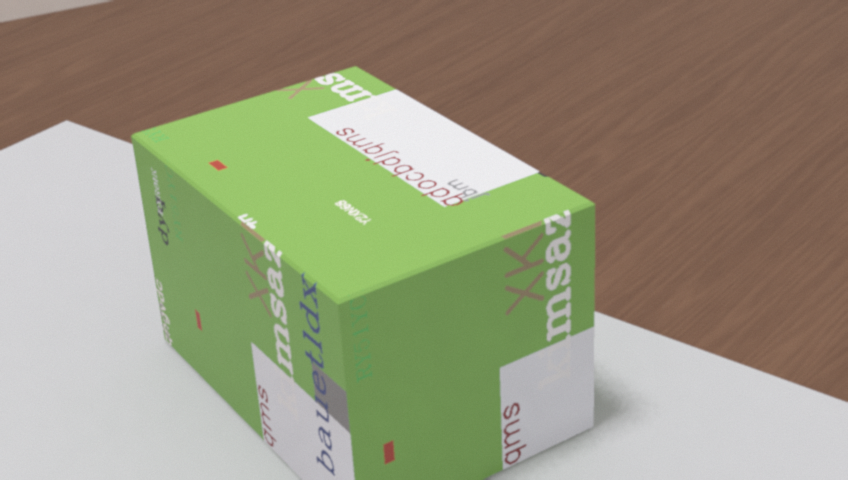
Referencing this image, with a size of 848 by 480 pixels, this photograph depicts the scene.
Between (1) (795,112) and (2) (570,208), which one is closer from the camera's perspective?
(2) (570,208)

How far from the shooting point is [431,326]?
1.158 feet

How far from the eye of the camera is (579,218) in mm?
367

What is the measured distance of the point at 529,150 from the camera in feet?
8.796

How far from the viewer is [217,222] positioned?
38.1cm

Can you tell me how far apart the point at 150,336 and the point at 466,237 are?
140mm

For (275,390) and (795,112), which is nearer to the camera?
(275,390)

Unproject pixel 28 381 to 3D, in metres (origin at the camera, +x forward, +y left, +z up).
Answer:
(0.437, 0.117, -0.042)

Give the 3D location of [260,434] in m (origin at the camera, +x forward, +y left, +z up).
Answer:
(0.405, 0.045, -0.053)

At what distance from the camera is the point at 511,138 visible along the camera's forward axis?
2728 mm

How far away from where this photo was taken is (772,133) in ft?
8.828

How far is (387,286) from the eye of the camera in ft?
1.116

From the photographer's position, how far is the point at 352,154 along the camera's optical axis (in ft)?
1.306

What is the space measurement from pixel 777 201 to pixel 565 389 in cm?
215.3

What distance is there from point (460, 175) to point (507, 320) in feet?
0.138

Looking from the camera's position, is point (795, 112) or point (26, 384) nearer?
point (26, 384)
